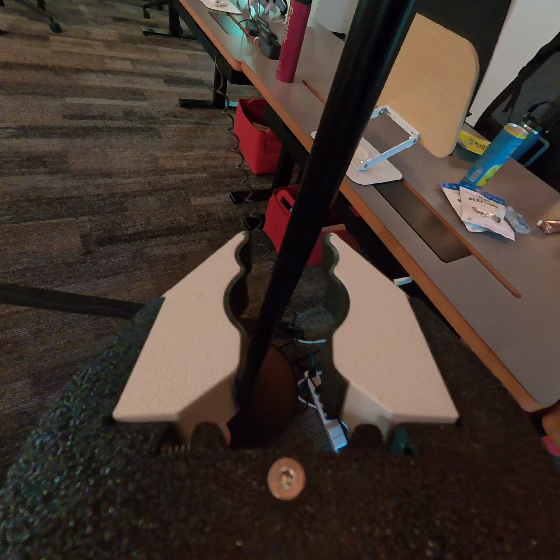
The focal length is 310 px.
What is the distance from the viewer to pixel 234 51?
3.582 feet

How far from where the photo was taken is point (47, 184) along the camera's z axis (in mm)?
1436

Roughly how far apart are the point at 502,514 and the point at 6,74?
281.3 cm

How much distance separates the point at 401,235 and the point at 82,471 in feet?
2.106

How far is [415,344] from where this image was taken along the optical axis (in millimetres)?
79

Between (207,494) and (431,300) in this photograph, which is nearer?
(207,494)

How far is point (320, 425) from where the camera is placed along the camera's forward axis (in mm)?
1081

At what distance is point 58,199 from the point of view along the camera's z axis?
4.582ft

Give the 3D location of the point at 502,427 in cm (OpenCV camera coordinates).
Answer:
(4.5, 2.9, 6.1)

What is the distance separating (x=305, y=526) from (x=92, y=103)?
2.485m

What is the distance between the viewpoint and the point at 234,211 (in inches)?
64.05

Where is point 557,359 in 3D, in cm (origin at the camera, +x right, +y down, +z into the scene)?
(47.3, 13.3, 51.0)

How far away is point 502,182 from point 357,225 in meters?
0.533

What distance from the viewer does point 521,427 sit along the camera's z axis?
2.41 inches

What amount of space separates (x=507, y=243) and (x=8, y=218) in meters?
1.750

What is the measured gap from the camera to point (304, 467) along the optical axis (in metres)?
0.053

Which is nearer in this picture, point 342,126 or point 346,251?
point 346,251

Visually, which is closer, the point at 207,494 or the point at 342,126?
the point at 207,494

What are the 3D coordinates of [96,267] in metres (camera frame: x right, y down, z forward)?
(-0.727, -0.056, 1.247)

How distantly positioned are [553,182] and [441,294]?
3.562 feet

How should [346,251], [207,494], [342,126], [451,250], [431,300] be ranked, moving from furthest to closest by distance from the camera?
[451,250] → [431,300] → [342,126] → [346,251] → [207,494]

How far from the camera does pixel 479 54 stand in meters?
0.480

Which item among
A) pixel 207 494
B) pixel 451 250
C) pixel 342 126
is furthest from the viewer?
pixel 451 250
